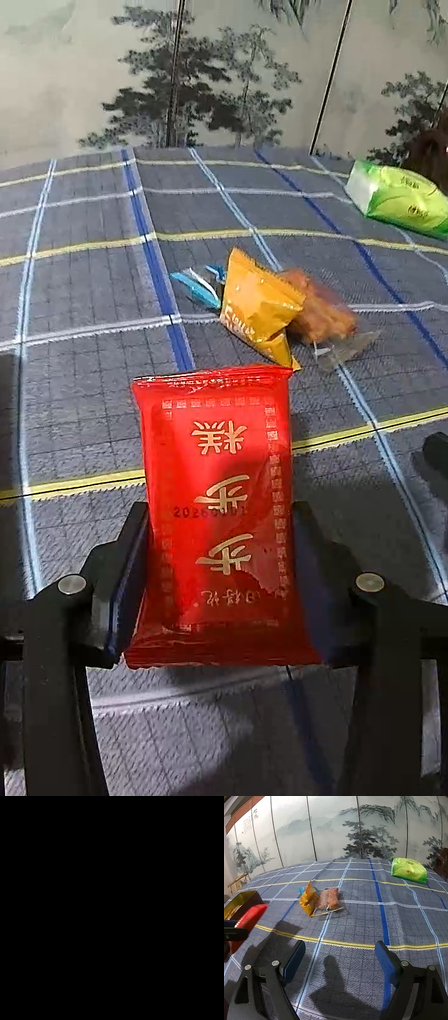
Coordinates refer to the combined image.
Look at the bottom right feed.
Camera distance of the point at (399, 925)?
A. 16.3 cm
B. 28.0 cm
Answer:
A.
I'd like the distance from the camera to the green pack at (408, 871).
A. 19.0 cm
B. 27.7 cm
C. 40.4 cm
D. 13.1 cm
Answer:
B.
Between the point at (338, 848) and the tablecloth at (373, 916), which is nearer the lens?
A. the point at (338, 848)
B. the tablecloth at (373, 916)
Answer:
B.
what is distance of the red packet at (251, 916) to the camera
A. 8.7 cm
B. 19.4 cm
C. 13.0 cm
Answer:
C.
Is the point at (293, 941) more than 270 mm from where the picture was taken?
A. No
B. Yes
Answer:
A.
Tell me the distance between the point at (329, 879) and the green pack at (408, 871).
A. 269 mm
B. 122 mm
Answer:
A.
